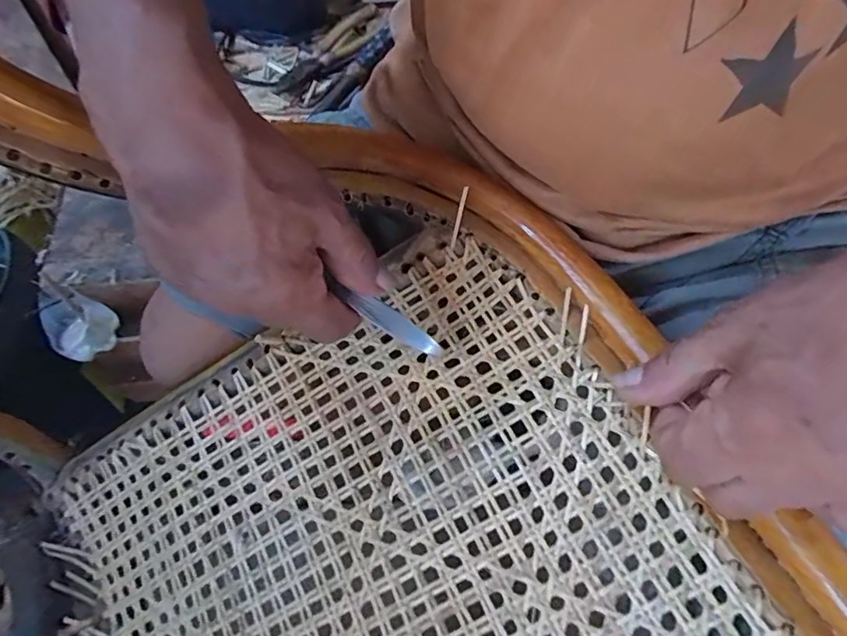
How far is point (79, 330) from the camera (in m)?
0.429
